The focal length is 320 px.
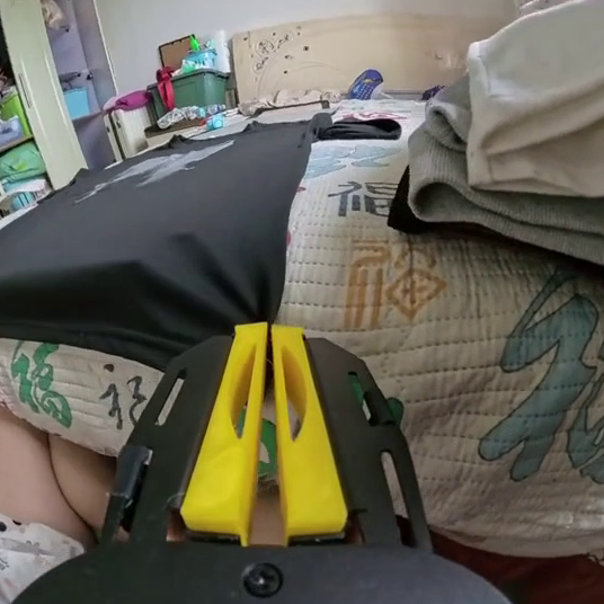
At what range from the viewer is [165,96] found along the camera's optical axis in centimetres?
280.8

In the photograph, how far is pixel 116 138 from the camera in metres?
3.06

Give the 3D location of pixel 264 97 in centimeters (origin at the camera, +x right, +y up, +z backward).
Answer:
(-30.8, 197.8, -272.4)

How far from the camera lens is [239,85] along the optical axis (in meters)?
3.06

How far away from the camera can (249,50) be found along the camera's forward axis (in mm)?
2842

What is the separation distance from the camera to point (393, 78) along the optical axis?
8.792 ft

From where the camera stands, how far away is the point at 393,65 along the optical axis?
103.17 inches

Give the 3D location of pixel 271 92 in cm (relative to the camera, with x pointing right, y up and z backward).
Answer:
(-27.1, 226.2, -303.9)

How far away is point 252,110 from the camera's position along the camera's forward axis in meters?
2.52

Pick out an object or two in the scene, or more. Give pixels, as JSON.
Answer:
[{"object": "wardrobe", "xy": [28, 58]}, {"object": "shirt", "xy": [154, 238]}]

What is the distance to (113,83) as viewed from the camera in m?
3.15
